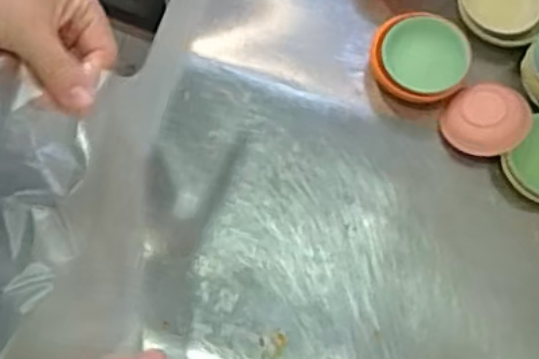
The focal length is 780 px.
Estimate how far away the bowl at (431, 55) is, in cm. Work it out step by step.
Endpoints: (380, 55), (471, 55)
True size ≈ 9.2 cm
Size in pixels = 471 − 380 = 91 px
Distance from the camera = focal length × true size / size in pixels = 780 × 9.2 / 91 = 78.9 cm
